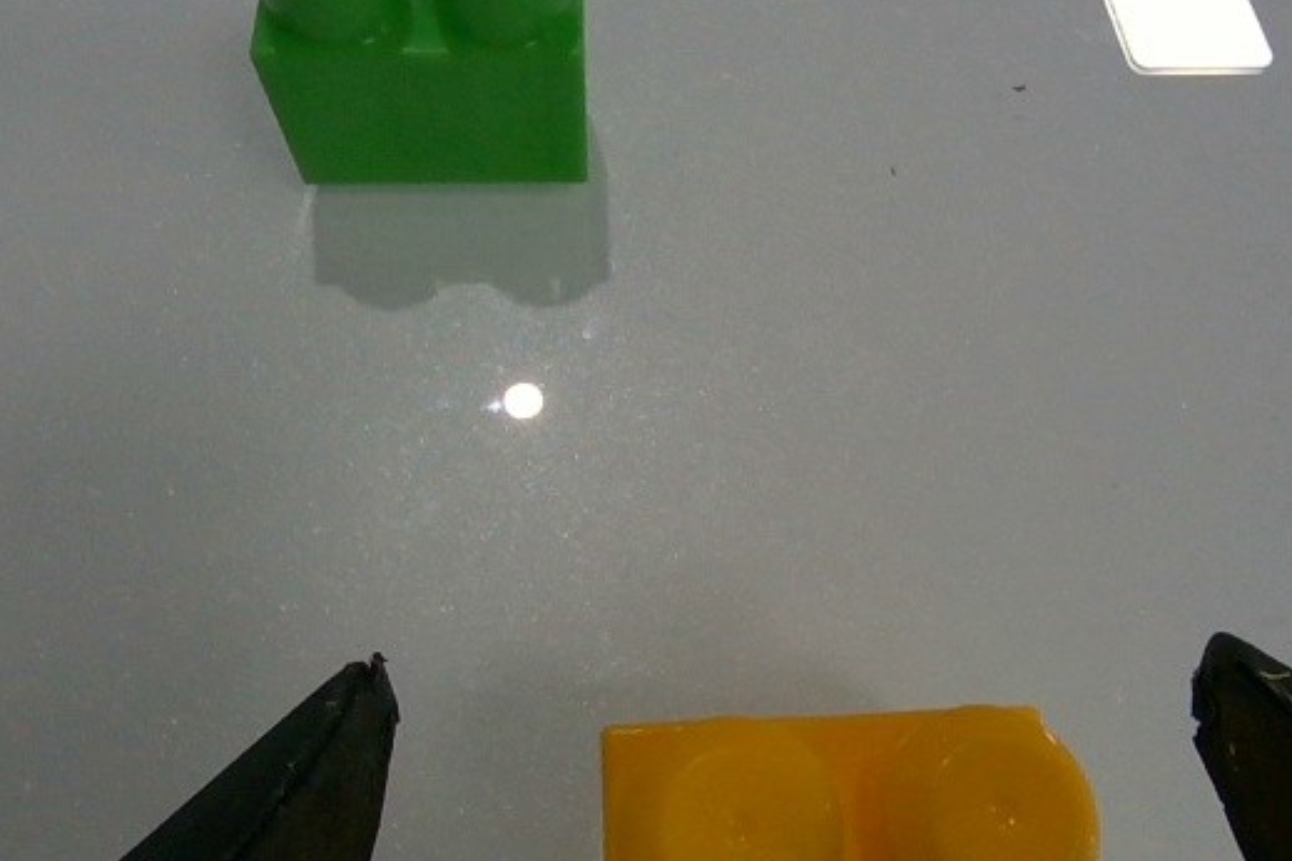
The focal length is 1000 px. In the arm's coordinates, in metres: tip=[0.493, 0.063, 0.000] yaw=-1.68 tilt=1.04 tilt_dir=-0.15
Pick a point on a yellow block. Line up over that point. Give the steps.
Yellow block: pixel (767, 839)
Spot straight below the gripper: (732, 703)
Offset right in the image: about 0.004 m
Offset up in the image: about -0.016 m
Image right, in the arm's axes = (cos(yaw), sin(yaw)) = (cos(-1.68), sin(-1.68)) = (-0.109, -0.994)
Image up, in the arm's axes = (-sin(yaw), cos(yaw)) = (0.994, -0.109)
Move = offset right * image right + offset up * image up = 0.004 * (-0.109, -0.994) + (-0.016) * (0.994, -0.109) = (-0.016, -0.002) m
New position = tip + move = (0.493, 0.063) + (-0.016, -0.002) = (0.477, 0.061) m
Length of the move = sqrt((-0.016)^2 + (-0.002)^2) = 0.016 m
Lined up before the move (within 0.02 m)? 0.016 < 0.02, so yes
